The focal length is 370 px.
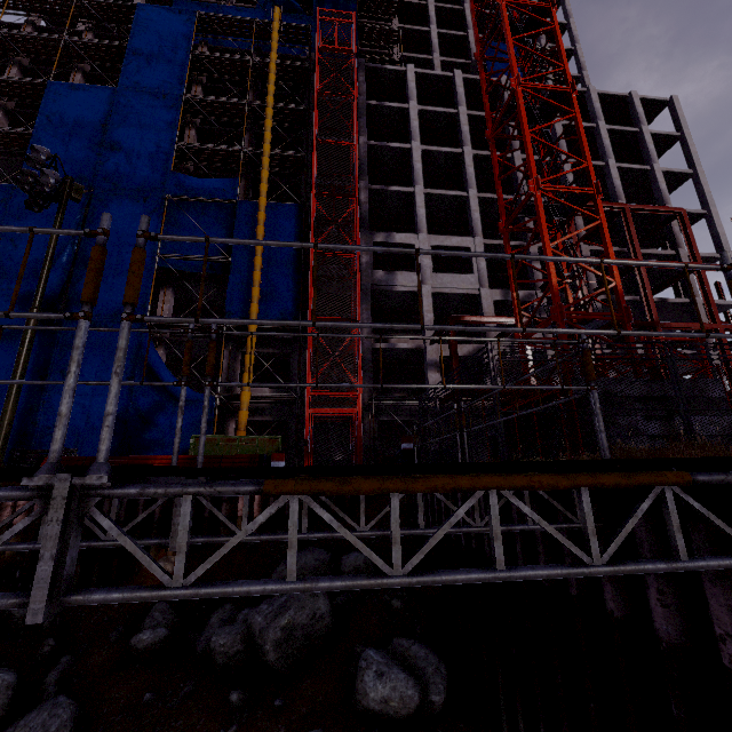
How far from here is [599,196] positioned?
43.7 ft

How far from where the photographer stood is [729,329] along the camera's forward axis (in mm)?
21516

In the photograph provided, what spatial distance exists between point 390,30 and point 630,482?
45.5 metres

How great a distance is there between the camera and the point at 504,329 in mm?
2160

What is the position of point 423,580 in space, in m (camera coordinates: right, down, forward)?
(0.27, 1.00, 1.71)

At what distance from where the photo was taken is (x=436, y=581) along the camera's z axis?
172cm

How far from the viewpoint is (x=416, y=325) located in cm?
210

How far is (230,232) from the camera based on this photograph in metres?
22.0

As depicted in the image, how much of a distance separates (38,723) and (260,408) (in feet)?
48.0

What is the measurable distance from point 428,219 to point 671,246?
18.6 m

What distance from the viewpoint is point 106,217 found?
205 cm

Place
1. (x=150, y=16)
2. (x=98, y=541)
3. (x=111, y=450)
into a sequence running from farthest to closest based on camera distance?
(x=150, y=16), (x=111, y=450), (x=98, y=541)

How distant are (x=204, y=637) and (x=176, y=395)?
12.3 meters

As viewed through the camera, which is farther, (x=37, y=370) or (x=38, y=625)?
(x=37, y=370)

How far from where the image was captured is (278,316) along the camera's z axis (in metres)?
20.3

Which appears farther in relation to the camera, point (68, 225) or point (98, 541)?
point (68, 225)

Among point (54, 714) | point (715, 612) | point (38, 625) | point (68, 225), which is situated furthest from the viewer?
point (68, 225)

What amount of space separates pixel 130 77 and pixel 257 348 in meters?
19.9

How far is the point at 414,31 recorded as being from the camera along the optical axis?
37.6 meters

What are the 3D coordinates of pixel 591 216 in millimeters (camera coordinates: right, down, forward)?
(8096, -5349, 13117)

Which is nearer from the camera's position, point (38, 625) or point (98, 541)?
point (98, 541)

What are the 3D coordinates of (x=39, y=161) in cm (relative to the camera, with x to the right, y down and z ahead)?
(-1177, -736, 1320)

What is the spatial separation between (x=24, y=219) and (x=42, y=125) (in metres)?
6.87
